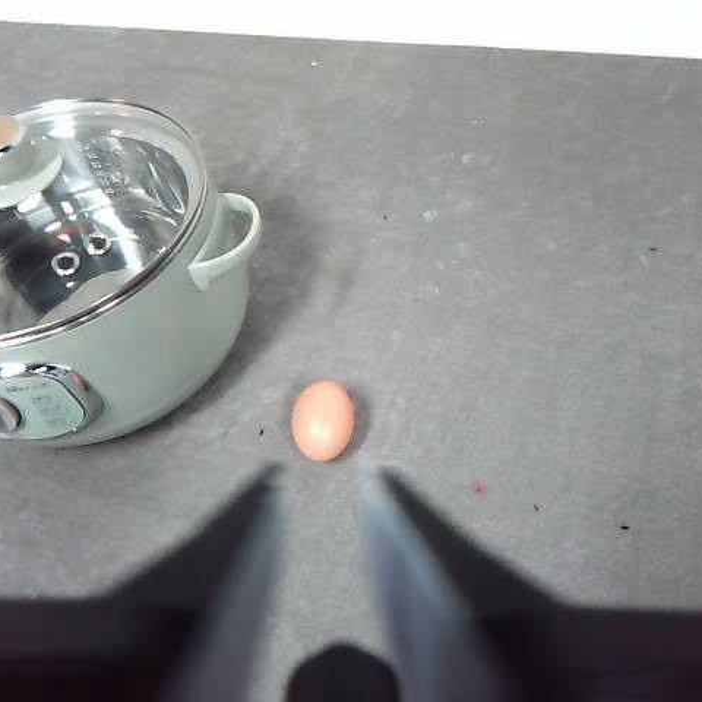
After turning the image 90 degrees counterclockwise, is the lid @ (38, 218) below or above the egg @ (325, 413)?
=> below
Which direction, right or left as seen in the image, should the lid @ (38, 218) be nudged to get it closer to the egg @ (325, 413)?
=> right
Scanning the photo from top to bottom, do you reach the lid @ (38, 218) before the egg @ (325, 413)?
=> yes
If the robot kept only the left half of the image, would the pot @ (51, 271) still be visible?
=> yes
